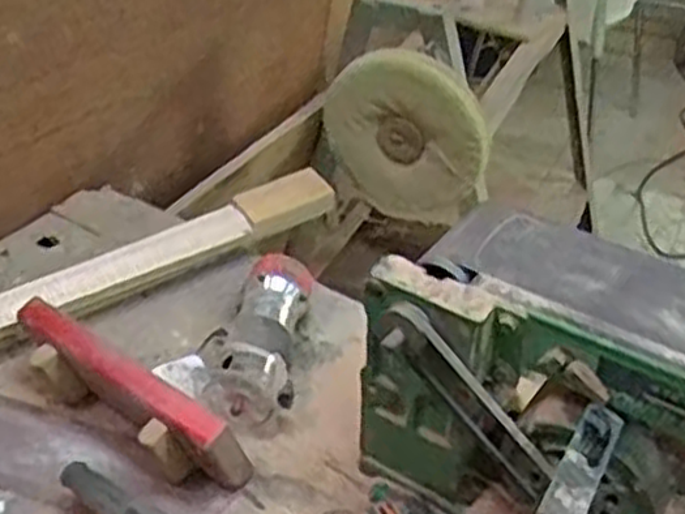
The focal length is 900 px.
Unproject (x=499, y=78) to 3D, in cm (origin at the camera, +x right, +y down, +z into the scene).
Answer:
(32.3, -36.8, 184.7)

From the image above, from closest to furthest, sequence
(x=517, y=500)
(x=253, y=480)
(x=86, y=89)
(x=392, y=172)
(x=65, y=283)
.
(x=517, y=500) → (x=253, y=480) → (x=65, y=283) → (x=86, y=89) → (x=392, y=172)

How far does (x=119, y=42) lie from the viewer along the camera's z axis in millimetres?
1230

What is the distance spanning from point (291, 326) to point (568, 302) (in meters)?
0.395

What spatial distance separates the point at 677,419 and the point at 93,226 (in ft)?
2.732

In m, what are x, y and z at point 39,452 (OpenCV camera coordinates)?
(-0.304, 0.196, 0.914)

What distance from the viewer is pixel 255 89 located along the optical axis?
5.234ft

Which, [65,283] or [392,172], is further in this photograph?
[392,172]

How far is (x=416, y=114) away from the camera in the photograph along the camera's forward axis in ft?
4.335

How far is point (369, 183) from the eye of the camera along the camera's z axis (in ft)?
4.793

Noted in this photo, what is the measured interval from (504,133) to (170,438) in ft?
6.048

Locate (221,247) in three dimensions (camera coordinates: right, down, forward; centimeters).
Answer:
(-14.9, -1.2, 111.1)

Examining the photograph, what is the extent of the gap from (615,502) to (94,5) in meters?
0.862

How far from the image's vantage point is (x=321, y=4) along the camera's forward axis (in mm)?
1698

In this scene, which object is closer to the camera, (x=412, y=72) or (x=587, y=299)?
(x=587, y=299)

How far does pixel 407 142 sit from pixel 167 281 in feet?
1.447

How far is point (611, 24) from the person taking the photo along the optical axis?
97.09 inches

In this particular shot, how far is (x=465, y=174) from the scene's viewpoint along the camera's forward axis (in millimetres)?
1325

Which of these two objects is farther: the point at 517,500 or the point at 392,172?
the point at 392,172

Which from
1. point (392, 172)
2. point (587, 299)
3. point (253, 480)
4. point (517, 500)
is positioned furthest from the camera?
point (392, 172)

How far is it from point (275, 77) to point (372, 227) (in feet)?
2.154

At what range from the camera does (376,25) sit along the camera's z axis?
1.455 meters

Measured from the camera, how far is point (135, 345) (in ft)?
3.456
